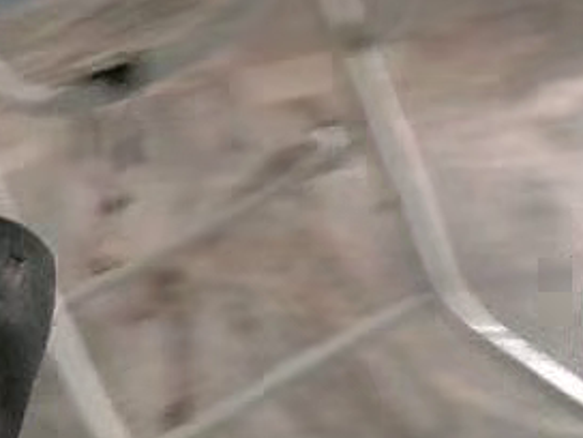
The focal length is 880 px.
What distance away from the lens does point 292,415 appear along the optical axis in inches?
34.59

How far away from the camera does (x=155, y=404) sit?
0.91 metres

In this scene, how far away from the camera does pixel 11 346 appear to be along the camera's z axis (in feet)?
0.28

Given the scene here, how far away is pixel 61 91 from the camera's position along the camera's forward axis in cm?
63.7

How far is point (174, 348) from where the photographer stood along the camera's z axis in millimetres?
960

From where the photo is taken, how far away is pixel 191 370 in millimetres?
935

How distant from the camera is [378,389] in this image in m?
0.88

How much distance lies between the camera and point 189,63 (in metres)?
0.70

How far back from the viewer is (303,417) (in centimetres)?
87.7

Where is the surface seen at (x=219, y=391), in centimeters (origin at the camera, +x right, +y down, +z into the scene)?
(-7.7, 18.4, 91.1)
